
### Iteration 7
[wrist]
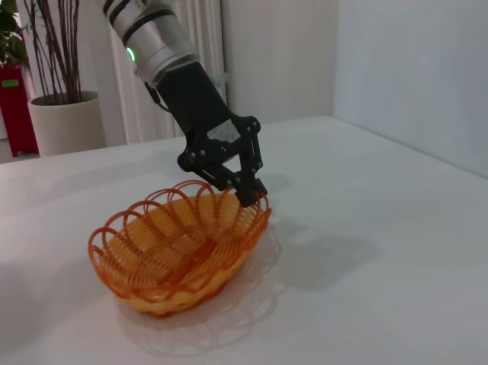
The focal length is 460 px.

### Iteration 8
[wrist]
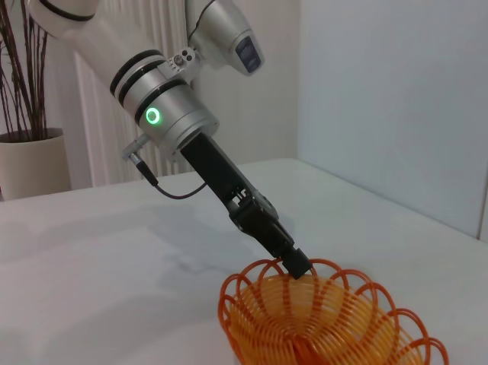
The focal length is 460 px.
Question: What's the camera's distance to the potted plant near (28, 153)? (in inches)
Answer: around 86.9 inches

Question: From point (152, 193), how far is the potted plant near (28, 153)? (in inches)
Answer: around 68.6 inches

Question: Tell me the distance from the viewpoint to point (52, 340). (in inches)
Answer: around 15.3 inches

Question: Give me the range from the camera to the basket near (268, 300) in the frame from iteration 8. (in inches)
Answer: around 15.0 inches

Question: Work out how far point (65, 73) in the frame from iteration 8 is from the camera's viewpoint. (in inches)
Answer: around 77.7 inches

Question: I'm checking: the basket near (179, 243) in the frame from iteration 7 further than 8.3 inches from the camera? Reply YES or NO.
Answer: YES

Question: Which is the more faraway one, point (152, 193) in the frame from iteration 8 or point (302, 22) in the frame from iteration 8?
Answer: point (302, 22) in the frame from iteration 8

